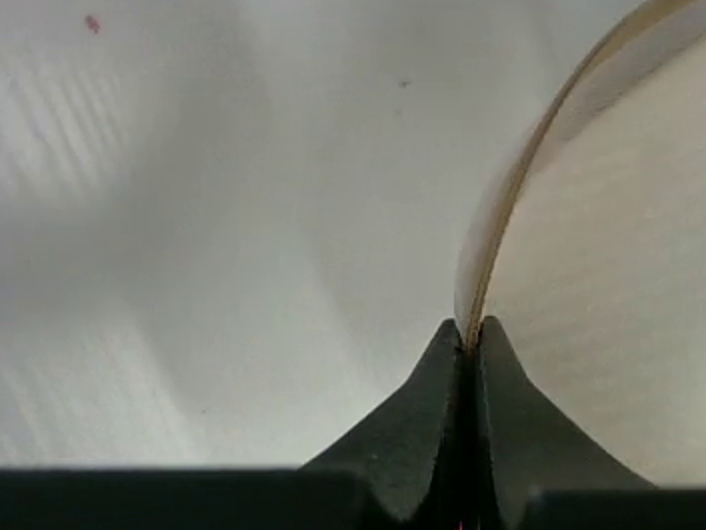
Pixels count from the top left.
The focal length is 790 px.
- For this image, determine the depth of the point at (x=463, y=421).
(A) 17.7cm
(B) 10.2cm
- (B)
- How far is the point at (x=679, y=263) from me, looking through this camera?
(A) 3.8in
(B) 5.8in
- (B)
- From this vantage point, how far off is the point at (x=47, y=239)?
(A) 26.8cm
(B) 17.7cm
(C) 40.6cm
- (B)
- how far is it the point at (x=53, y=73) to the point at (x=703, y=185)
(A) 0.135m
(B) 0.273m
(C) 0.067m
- (A)
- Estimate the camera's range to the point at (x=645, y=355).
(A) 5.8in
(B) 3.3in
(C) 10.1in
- (A)
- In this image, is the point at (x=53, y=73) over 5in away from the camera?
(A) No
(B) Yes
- (B)
